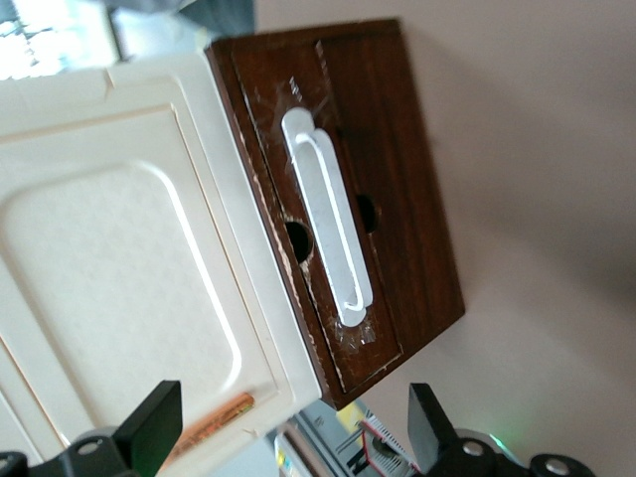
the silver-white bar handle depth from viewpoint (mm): 347
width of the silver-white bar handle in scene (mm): 38
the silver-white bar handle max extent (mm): 208
